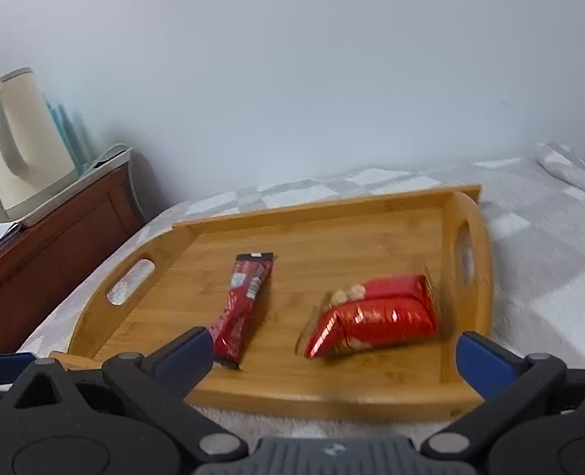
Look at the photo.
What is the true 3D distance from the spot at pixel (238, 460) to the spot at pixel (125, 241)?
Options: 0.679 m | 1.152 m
0.679 m
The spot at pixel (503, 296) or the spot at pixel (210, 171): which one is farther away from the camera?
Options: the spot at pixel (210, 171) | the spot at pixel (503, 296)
the spot at pixel (210, 171)
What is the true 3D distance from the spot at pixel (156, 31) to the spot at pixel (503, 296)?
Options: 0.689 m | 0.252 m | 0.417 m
0.689 m
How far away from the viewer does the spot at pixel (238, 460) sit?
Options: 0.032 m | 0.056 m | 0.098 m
0.056 m
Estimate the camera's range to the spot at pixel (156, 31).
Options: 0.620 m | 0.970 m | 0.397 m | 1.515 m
0.620 m
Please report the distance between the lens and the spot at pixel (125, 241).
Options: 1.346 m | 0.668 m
0.668 m
